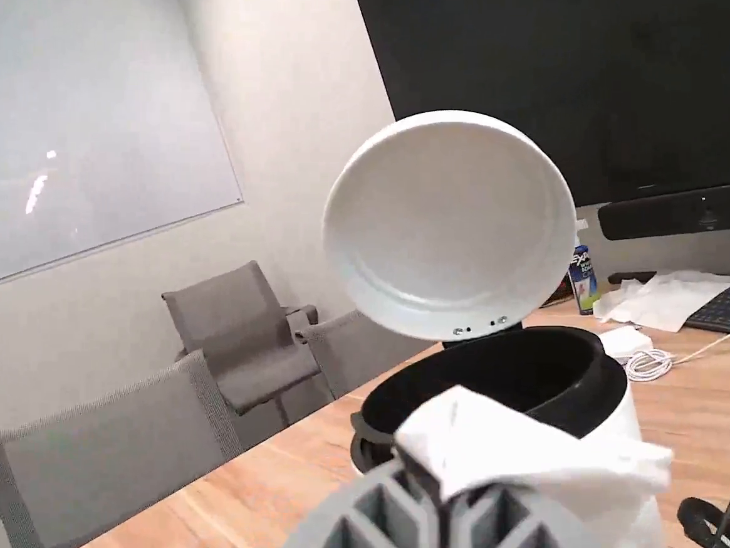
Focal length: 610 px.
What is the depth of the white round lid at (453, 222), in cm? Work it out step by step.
Real size ≈ 17.3 cm
Edges: (345, 288), (553, 163)
Size in the image = √((553 − 345)² + (288 − 163)²) = 243 px
Distance = focal length × real size ÷ size in the image = 610 × 17.3 ÷ 243 = 43.4 cm
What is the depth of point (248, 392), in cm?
240.0
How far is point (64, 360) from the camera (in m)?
2.34
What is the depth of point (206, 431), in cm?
114.1
